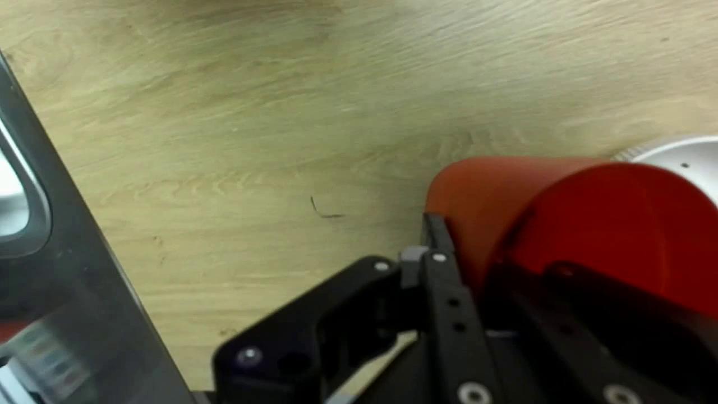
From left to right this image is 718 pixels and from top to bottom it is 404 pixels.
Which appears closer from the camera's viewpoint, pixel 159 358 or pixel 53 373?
pixel 159 358

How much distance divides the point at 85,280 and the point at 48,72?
11.54 inches

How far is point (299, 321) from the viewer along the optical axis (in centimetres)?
9.7

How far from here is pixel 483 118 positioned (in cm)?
35.9

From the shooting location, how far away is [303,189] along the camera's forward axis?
0.43 meters

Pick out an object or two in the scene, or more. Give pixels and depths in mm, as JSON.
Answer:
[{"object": "red-orange cup", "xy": [595, 224], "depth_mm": 178}, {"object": "bowl", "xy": [700, 157], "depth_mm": 295}, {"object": "steel counter", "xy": [83, 270], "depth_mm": 572}, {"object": "wooden worktop", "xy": [236, 169], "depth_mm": 435}]

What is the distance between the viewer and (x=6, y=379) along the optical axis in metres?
0.72

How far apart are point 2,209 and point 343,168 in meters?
0.49

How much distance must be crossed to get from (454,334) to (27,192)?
2.072 feet

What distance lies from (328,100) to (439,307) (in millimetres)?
316

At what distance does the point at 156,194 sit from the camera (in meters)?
0.47

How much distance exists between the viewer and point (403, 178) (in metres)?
0.40

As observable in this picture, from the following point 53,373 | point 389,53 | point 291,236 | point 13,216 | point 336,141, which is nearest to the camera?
point 389,53

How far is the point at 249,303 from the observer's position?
510 mm

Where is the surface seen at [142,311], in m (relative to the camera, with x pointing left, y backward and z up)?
(0.311, -0.583, -0.154)

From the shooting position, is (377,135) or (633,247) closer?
(633,247)

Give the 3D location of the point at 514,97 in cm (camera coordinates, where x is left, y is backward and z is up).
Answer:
(-12.8, -34.7, 8.8)

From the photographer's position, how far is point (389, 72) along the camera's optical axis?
0.36 metres
